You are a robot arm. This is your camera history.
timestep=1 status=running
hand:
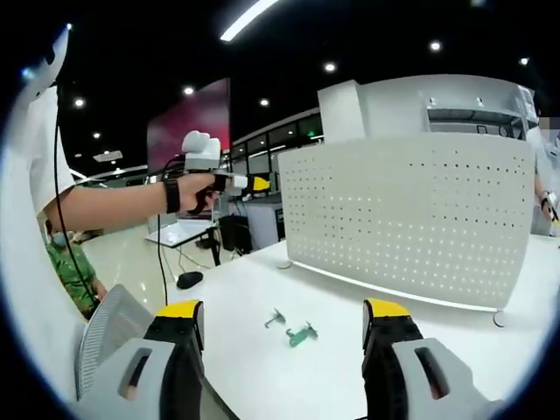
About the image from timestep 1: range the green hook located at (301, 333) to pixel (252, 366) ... 108 millimetres
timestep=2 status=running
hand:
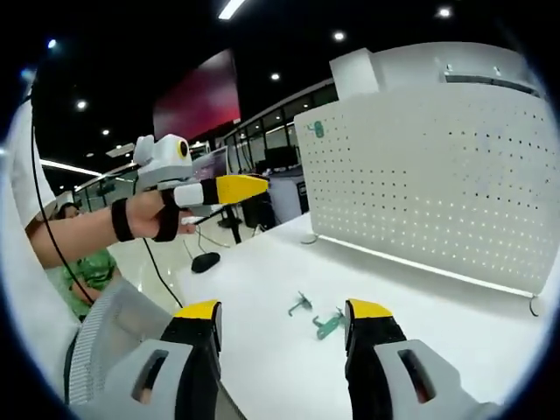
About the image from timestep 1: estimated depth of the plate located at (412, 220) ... 320 millimetres
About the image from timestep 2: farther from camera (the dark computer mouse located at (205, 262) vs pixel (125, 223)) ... the dark computer mouse located at (205, 262)
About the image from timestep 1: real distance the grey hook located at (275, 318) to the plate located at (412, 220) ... 365 millimetres
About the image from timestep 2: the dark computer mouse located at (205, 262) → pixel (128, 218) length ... 345 millimetres
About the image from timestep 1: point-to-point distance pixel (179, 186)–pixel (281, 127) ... 4520 millimetres
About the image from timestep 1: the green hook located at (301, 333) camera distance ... 289 millimetres
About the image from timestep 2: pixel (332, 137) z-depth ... 405 millimetres
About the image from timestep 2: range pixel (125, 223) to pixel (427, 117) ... 493 millimetres
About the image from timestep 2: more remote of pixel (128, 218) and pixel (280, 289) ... pixel (280, 289)
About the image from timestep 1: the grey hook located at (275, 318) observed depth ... 361 millimetres
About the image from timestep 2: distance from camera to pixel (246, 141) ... 5185 millimetres
